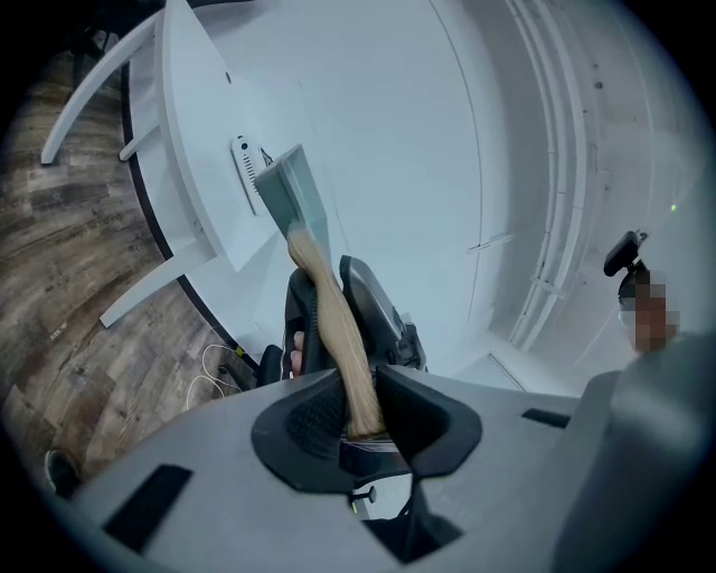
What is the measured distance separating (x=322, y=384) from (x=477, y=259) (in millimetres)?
1630

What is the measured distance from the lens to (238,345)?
3.498ft

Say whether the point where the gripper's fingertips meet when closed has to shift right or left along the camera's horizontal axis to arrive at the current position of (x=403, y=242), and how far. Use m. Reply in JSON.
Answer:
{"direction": "right", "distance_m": 0.277}

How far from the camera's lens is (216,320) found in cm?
92.6

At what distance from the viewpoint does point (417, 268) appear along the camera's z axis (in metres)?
1.171

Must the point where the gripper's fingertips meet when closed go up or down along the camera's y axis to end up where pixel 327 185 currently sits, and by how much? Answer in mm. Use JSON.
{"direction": "up", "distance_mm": 580}

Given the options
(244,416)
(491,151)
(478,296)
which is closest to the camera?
(244,416)

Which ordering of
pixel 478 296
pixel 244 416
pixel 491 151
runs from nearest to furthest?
1. pixel 244 416
2. pixel 491 151
3. pixel 478 296

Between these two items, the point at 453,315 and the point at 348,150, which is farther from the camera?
the point at 453,315

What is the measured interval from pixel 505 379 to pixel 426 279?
167.9 cm

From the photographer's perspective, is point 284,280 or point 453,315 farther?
point 453,315

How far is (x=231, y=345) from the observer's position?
102.9 cm

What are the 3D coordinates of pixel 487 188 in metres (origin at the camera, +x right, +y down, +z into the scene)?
(0.987, -0.755, 1.010)

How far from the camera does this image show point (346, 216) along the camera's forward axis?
0.893 meters

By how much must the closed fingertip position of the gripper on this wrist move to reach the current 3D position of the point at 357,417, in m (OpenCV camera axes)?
(-0.009, 0.028, -0.021)

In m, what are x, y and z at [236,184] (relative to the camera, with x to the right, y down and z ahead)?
(-0.372, -0.312, 0.401)

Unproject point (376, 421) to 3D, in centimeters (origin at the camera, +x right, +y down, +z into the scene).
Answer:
(1.1, 8.5, 8.9)

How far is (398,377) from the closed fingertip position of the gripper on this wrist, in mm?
26

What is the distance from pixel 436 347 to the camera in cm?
172.8

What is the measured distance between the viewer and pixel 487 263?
1356mm

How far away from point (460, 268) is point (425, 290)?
36.9 cm

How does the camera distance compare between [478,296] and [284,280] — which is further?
[478,296]

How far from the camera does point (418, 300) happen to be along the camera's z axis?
4.324 feet

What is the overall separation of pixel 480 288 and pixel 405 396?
183.9cm

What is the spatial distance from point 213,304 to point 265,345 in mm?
474

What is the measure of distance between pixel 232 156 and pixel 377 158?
70.1 centimetres

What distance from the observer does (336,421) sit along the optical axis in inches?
3.44
